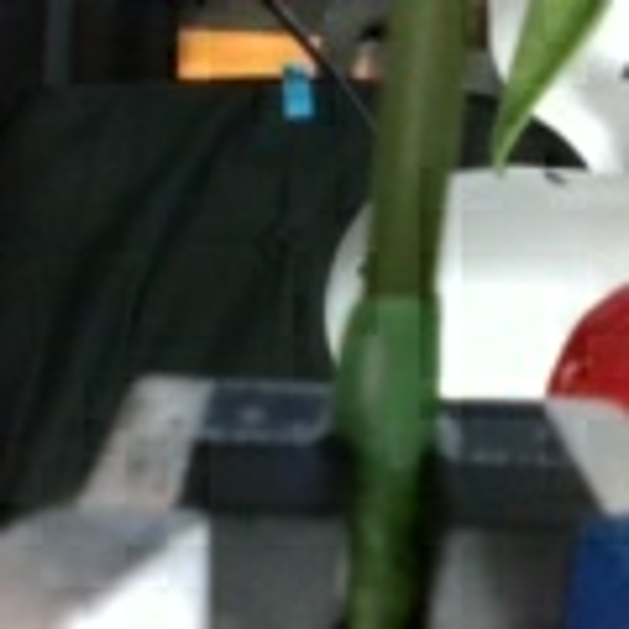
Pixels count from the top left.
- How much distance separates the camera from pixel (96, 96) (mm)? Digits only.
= 1074
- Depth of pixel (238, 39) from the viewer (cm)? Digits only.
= 219.5
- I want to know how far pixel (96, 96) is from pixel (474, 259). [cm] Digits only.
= 92.8
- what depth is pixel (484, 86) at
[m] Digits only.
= 2.096
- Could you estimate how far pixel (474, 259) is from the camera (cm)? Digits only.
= 27.7
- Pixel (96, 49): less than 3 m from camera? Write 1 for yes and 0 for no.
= 1
